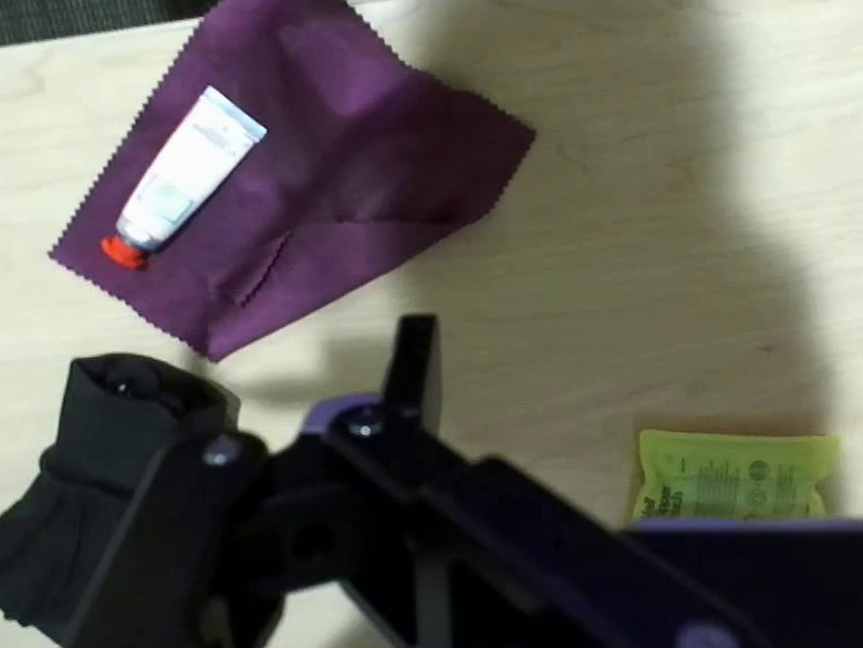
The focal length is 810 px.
distance camera the red-capped tube at <190, 170>
Give it in millimeters. A rough figure will do. Spell it out.
Three hundred fifty-two millimetres
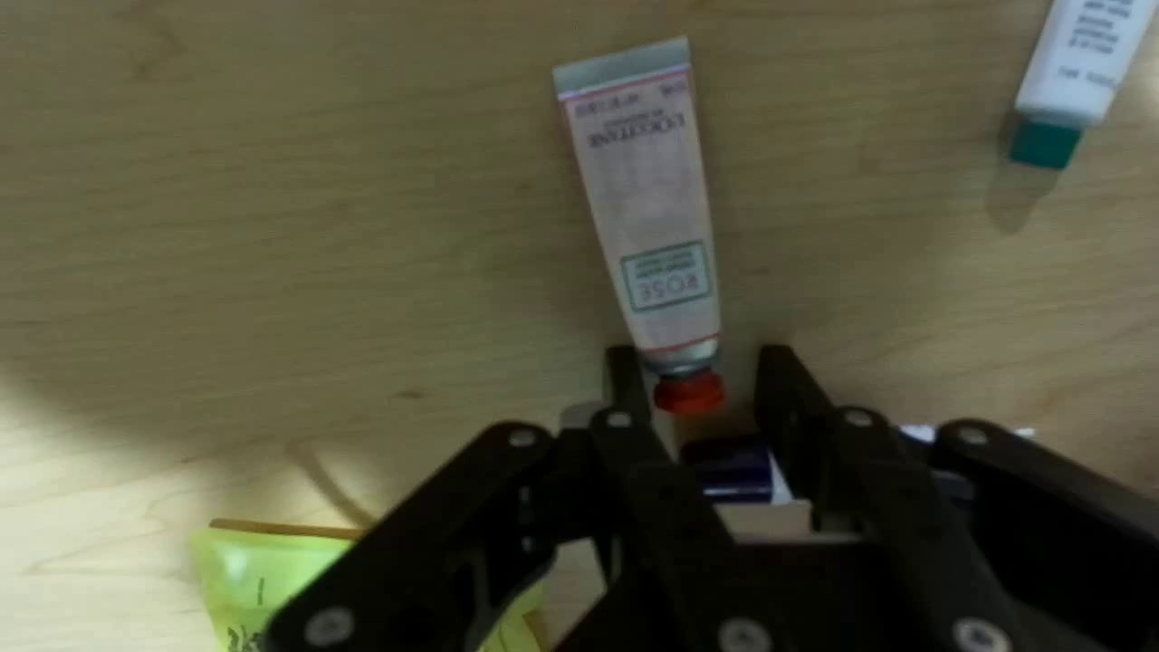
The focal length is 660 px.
distance camera the rose tube at <644, 199>
Give it in millimeters. A rough figure will do. Spell it out.
One hundred fifty millimetres
